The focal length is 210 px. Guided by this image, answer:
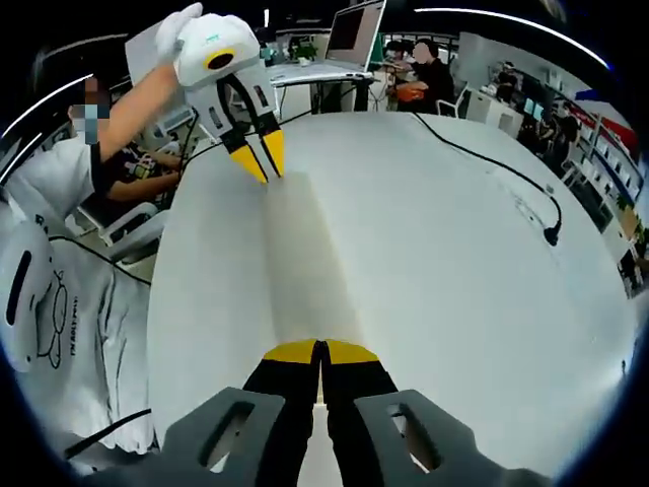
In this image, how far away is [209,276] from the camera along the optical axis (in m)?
0.197

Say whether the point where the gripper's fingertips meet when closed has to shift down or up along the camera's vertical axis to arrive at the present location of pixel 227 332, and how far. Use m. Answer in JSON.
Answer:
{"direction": "down", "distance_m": 0.022}

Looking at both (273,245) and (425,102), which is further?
(425,102)

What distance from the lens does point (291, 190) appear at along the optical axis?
275 millimetres

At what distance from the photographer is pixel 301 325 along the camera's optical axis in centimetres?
16.7

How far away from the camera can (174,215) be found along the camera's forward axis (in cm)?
26.0

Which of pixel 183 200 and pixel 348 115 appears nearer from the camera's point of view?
pixel 183 200

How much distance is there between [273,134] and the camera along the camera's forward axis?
0.629 feet

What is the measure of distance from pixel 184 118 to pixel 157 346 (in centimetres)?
277.9

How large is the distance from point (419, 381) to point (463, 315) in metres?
0.078

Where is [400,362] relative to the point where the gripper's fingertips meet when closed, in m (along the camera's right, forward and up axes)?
(0.051, 0.016, -0.040)

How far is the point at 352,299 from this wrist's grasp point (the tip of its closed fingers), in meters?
0.056

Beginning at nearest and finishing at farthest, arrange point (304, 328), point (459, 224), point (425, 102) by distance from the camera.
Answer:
point (304, 328) → point (459, 224) → point (425, 102)

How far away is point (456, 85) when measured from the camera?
1.459m

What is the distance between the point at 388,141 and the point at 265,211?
0.293 m

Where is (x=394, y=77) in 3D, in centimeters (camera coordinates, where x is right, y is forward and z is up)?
(71.2, 153.0, 160.5)

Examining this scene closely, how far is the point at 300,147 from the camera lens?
362mm

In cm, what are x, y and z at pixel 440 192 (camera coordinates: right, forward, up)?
(17.6, 27.7, 7.5)

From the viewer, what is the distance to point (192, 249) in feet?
0.722

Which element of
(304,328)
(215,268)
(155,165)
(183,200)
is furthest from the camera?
(155,165)

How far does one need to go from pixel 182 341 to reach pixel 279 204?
190mm

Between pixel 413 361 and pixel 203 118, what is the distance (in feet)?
0.946

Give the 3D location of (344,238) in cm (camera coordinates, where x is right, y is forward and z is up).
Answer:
(2.4, 22.4, 0.4)

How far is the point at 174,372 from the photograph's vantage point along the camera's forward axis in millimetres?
132

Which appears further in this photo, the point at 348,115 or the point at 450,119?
the point at 450,119

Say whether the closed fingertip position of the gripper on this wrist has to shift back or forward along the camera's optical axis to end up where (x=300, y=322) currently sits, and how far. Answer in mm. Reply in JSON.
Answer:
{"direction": "forward", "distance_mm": 41}

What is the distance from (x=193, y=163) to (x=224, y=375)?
1.287 feet
